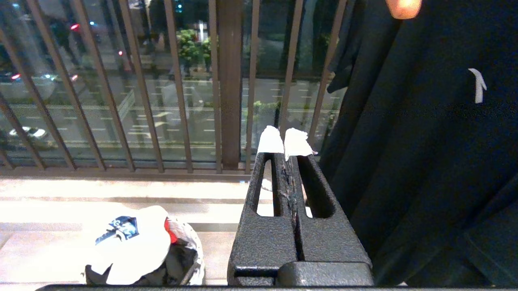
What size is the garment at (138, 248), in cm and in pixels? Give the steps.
Actual span: about 19.9 cm
Edge pixels: (109, 222), (158, 266)
Span in pixels = sqrt((158 - 109)^2 + (266 - 222)^2) = 66 px
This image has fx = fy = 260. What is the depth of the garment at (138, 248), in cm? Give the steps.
Depth = focal length * actual span / span in pixels = 260 * 19.9 / 66 = 78.4 cm
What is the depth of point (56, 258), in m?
1.114
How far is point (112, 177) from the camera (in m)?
1.127
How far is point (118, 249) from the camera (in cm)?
77.1
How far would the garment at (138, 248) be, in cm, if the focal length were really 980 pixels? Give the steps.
Depth = focal length * actual span / span in pixels = 980 * 19.9 / 66 = 295.5 cm
